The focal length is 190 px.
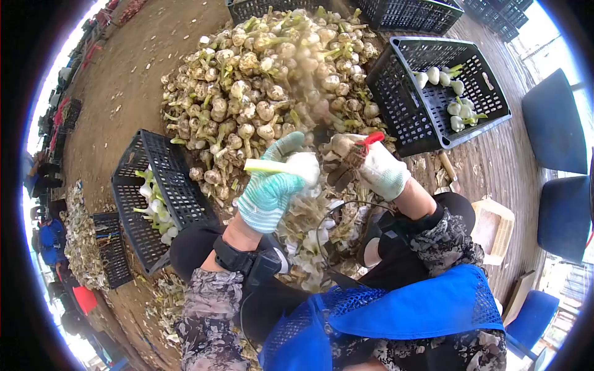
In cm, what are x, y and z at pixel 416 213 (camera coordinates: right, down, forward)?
(14.8, 3.4, 24.5)

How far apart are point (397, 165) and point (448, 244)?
15.1cm

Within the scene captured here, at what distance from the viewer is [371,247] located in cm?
56.4

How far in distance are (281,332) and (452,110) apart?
779 mm

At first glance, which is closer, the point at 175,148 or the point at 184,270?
the point at 184,270

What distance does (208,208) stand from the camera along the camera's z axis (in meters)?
0.628

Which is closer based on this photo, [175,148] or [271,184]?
[271,184]

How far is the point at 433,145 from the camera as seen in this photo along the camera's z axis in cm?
36.9

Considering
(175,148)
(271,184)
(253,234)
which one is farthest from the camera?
(175,148)

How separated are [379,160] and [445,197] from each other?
22.2 centimetres

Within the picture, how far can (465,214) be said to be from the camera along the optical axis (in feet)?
0.992

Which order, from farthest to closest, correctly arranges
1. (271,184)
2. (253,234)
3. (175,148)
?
1. (175,148)
2. (253,234)
3. (271,184)

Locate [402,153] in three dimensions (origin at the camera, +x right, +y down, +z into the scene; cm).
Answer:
(26.7, -11.0, 52.3)

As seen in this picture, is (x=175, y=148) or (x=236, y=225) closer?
(x=236, y=225)

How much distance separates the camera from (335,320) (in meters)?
0.204

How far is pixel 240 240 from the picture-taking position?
0.236 meters

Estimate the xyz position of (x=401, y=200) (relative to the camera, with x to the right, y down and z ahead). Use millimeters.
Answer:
(124, 16, 252)

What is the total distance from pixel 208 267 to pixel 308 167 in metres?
0.202

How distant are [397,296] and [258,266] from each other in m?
0.187

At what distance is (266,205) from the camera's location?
0.726 feet

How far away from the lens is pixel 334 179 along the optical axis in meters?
0.280

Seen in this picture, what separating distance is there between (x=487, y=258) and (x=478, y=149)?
481 mm

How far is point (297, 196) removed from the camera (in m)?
0.621
